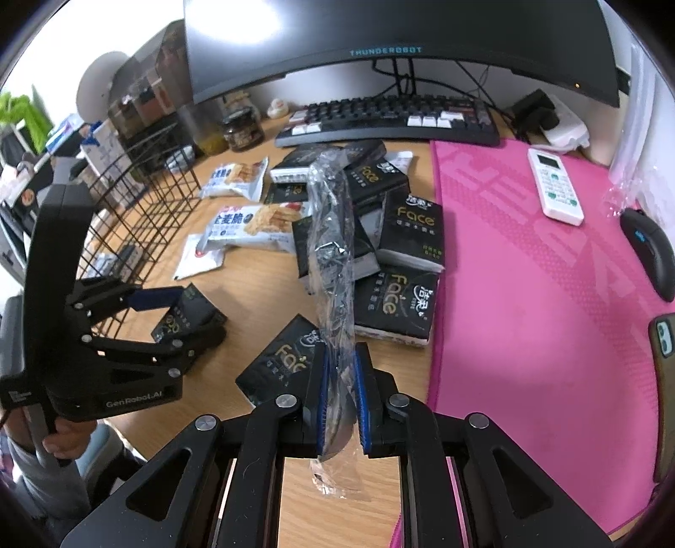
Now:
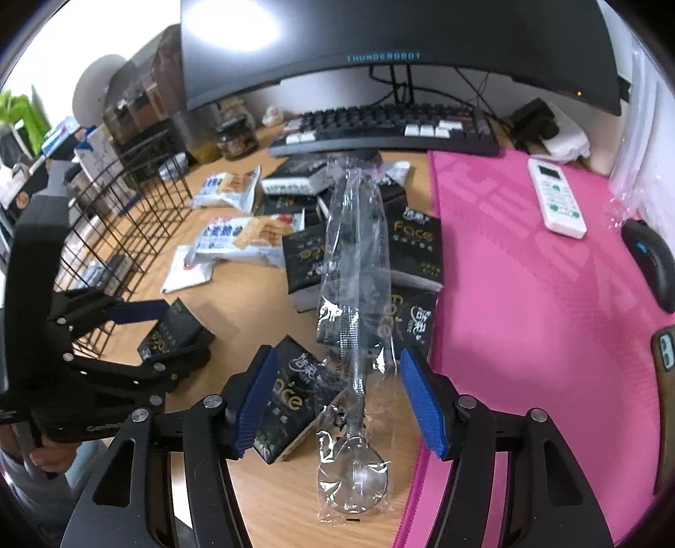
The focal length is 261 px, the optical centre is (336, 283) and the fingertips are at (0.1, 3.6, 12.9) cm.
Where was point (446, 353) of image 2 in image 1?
[448, 330]
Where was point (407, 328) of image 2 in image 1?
[411, 305]
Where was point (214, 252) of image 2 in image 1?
[226, 238]
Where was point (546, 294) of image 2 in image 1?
[543, 278]
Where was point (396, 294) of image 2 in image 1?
[400, 274]
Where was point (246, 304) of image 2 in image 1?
[258, 287]
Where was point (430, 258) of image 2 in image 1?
[431, 241]
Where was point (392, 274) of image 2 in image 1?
[396, 256]
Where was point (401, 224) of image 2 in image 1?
[404, 209]
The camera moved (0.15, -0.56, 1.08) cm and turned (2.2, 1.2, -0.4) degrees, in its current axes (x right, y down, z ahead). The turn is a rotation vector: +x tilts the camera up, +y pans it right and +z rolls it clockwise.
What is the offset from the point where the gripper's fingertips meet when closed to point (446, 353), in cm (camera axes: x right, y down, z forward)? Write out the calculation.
Same point in image 1: (448, 330)
Lens distortion: too large to triangulate
Depth ≈ 14.1 cm
Right of the camera ≈ 6.5 cm
Down from the camera ≈ 4.2 cm
From the fingertips = (right, down, depth) − fingertips = (6.5, 4.2, 14.1) − (0.1, 3.6, 12.9) = (6.4, 0.6, 1.2) cm
Is that point where the fingertips would close? no
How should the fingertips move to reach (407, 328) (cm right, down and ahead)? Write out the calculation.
Same point in image 1: (411, 305)
Lens distortion: small
Corrected for the turn = (411, 305) rotated by (-2.2, -1.2, 0.4) degrees = (405, 315)
Parallax in y = 315 − 328 = -13 px
Pixels from centre = 315 − 283 = 32 px
Depth = (focal length × move down − pixels from centre × move ahead) ÷ parallax = (261 × (-0.56) − 32 × 1.08) ÷ (-13) = (-146.16 − 34.56) ÷ (-13) = -180.72 ÷ (-13) = 13.9 cm
Right of the camera ≈ 3.9 cm
Down from the camera ≈ 2.5 cm
From the fingertips = (right, down, depth) − fingertips = (3.9, 2.5, 13.9) − (0.1, 3.6, 12.9) = (3.8, -1.1, 1.0) cm
Is that point where the fingertips would close? maybe
